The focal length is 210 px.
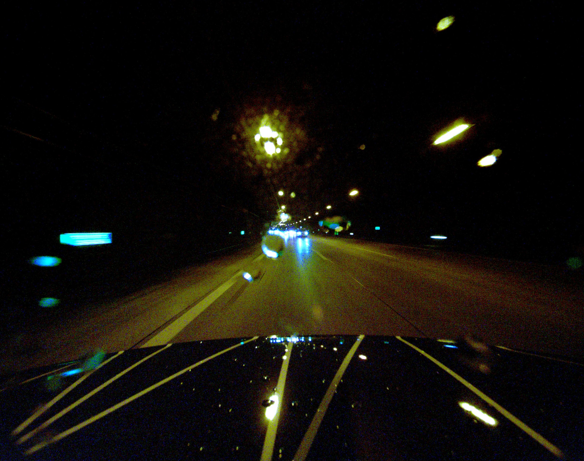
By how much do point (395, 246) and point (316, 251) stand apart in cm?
677

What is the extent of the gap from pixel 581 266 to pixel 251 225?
28.0m

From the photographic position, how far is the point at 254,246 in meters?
22.1

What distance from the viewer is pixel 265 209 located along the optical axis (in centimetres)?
3363

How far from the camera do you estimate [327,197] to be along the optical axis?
71.1ft

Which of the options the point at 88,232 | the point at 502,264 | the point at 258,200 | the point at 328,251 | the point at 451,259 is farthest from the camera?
the point at 258,200

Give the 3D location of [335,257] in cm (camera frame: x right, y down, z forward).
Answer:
(246, 142, 1181)

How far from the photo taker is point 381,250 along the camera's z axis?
1440 centimetres

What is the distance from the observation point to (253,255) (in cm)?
1410

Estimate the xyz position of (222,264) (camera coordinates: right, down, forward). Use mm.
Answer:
(-3692, 1666, 10787)

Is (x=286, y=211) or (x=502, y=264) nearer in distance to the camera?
(x=502, y=264)

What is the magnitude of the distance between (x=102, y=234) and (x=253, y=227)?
25270mm

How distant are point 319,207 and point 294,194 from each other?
41.8 ft

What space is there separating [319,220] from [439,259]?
5419 centimetres

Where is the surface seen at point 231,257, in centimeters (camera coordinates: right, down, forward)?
(-410, 164, 1359)

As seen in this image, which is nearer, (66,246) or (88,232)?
(66,246)

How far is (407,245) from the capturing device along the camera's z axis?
1650 centimetres

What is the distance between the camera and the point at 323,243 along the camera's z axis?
22.9 metres

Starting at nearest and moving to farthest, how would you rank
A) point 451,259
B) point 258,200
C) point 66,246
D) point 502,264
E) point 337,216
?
point 66,246, point 502,264, point 451,259, point 258,200, point 337,216

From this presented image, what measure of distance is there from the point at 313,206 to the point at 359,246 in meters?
12.8

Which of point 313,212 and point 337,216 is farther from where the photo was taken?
point 337,216

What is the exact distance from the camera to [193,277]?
7791mm

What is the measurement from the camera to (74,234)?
5278mm
